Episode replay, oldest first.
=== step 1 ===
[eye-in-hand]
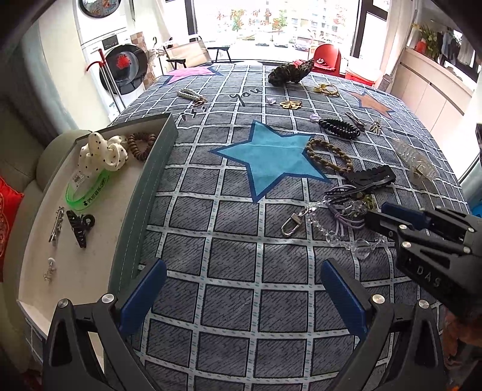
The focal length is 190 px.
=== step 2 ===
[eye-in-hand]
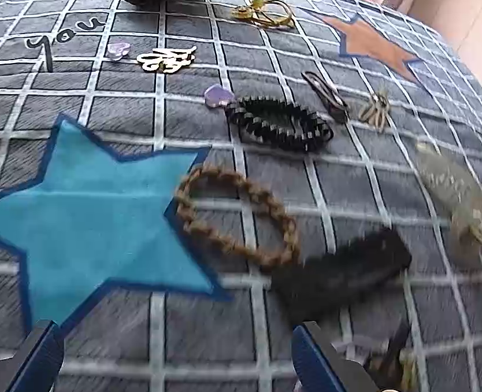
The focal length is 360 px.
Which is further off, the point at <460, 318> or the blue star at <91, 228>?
point at <460, 318>
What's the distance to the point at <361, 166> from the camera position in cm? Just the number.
21.7
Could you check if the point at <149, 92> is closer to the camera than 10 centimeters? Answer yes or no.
no
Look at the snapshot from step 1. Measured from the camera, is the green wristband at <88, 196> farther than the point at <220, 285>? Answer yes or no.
yes
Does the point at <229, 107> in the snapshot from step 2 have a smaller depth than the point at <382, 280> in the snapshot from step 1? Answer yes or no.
no
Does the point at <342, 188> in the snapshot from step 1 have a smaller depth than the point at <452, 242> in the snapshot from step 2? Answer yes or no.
yes
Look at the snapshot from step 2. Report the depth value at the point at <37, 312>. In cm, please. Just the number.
12.0
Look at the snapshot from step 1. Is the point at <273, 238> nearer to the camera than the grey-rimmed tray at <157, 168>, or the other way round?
point at <273, 238>
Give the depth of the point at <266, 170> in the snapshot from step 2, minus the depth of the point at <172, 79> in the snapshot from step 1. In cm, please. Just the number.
-19.7
